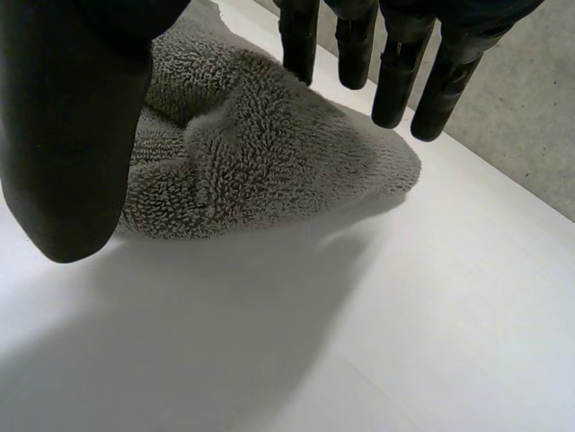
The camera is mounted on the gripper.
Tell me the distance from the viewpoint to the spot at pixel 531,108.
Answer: 20.6 inches
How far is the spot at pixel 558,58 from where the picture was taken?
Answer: 19.3 inches
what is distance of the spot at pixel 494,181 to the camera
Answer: 19.8 inches
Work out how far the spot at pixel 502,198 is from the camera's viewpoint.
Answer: 17.8 inches
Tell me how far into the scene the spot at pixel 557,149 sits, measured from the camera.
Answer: 20.6 inches
